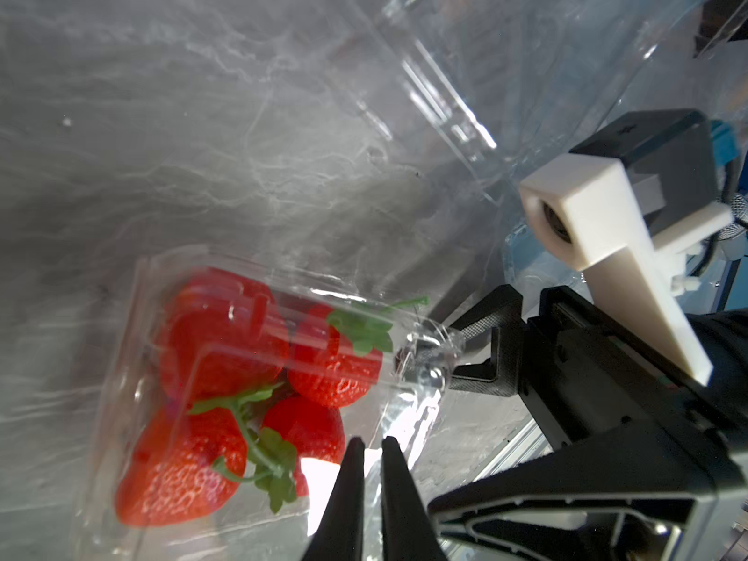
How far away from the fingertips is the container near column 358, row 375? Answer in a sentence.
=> Right now, the container near column 358, row 375 is 3 cm from the gripper tips.
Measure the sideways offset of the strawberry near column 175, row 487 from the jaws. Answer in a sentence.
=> The off-center distance of the strawberry near column 175, row 487 from the gripper centerline is 6 cm left.
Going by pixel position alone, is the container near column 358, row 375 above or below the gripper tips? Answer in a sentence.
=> In the image, the container near column 358, row 375 is above the gripper tips.
